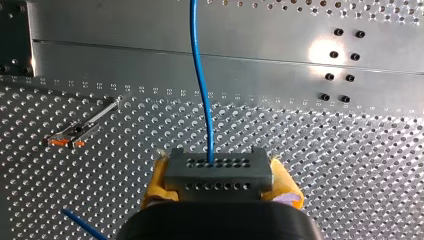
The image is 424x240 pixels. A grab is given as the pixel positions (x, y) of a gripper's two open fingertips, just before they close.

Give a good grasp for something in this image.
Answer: [[73, 154], [75, 112]]

